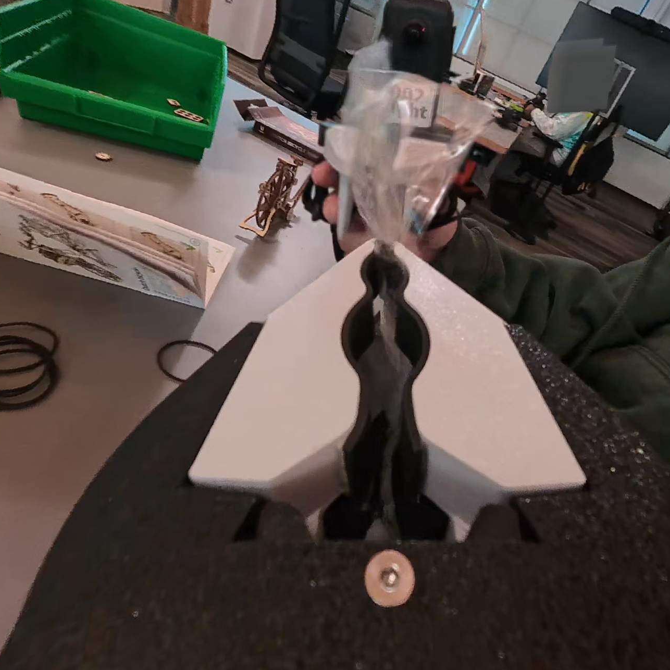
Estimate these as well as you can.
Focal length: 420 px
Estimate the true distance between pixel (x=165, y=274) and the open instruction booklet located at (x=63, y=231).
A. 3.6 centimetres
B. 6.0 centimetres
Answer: B.
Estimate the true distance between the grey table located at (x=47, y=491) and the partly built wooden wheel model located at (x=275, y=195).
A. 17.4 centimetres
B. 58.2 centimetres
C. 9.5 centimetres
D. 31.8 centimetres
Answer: D.
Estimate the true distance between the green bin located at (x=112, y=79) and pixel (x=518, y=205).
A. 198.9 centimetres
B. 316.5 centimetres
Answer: B.
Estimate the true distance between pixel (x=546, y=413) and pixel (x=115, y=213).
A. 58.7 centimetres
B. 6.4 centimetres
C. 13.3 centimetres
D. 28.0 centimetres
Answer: D.
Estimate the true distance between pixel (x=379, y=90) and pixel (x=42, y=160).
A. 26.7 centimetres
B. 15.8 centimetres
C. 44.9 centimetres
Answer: C.
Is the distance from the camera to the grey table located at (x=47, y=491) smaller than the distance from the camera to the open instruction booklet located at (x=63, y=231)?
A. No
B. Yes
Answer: B.
